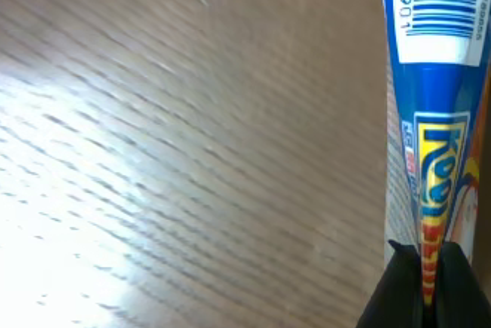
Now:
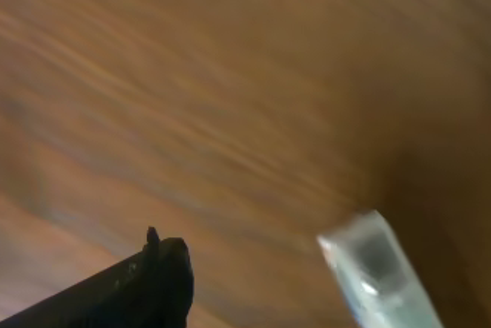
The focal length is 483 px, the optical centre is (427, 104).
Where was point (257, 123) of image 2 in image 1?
out of view
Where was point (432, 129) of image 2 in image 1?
out of view
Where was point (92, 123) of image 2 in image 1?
out of view
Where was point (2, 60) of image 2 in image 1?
out of view
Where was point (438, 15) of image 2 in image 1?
out of view
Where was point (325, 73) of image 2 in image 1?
out of view
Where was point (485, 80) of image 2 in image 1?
out of view
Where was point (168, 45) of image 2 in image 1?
out of view
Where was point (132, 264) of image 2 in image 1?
on the gripper
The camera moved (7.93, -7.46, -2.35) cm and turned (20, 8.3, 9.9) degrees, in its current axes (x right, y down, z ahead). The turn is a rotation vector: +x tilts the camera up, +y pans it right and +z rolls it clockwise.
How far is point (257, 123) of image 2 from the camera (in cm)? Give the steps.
Match in image 1: out of view, so can't triangulate
Estimated depth ≈ 24.6 cm
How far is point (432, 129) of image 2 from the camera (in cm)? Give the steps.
Match in image 1: out of view, so can't triangulate
Estimated depth ≈ 28.0 cm
